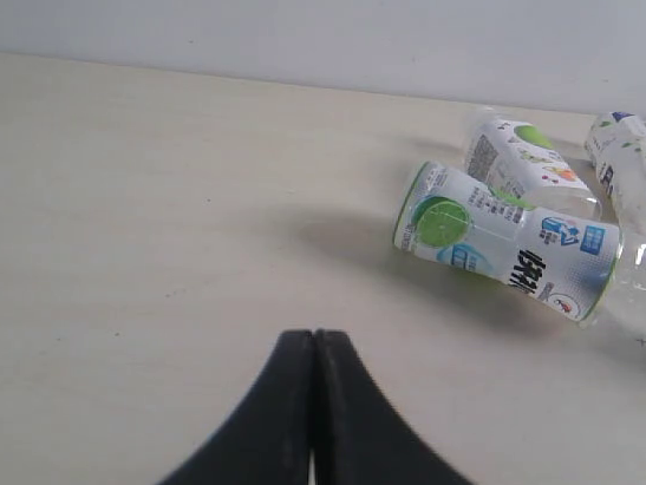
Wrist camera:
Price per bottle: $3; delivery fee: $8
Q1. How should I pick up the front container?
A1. Grip it gently around the middle, across its length, so it doesn't roll or get crushed.

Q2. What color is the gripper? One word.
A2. Black

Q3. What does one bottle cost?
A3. $3 per bottle

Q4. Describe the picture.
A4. A few bottle-like containers with printed labels are grouped at the right side of a light, mostly empty surface, with a dark gripper at the bottom edge.

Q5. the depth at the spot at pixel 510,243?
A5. About 38.8 cm.

